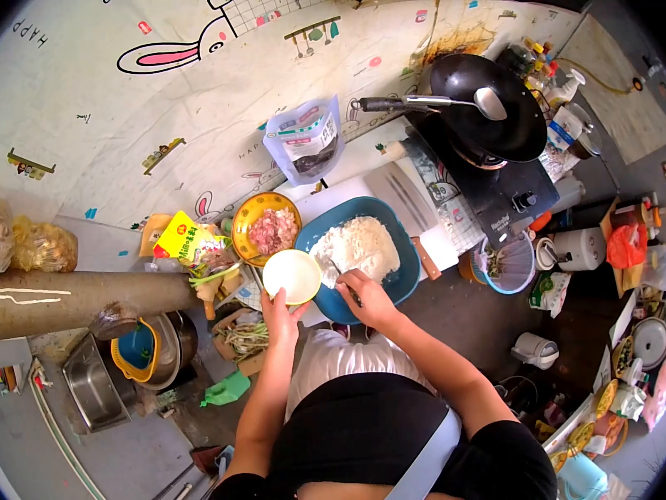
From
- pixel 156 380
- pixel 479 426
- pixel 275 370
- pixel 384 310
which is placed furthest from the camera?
pixel 156 380

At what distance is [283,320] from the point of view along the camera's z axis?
432mm

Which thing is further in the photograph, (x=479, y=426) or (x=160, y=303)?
(x=160, y=303)

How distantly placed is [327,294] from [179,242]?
36.9 cm

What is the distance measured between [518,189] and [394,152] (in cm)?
37.5

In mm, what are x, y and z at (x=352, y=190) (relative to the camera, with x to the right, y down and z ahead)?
(52, -159, 674)

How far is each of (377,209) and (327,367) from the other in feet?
1.202

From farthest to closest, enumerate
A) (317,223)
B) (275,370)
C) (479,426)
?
(317,223) → (275,370) → (479,426)

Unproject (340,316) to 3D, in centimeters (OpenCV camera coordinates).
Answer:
(1.8, 15.4, 58.3)

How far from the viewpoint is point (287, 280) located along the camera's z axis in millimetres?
495

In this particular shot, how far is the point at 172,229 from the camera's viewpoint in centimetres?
48.3

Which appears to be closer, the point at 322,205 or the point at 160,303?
the point at 160,303

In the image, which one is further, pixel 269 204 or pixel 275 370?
pixel 269 204

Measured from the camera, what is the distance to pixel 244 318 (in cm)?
117.6

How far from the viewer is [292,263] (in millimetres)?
501

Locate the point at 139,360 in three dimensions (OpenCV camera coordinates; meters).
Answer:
(-0.775, 0.433, 0.744)

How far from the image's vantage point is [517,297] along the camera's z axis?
118.0 centimetres

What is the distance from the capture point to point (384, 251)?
634mm

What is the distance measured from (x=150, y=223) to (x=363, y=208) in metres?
0.507

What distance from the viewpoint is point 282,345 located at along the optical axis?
409mm

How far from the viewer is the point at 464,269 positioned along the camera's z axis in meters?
1.183

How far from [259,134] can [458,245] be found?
1.836ft

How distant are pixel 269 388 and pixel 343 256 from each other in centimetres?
35.6
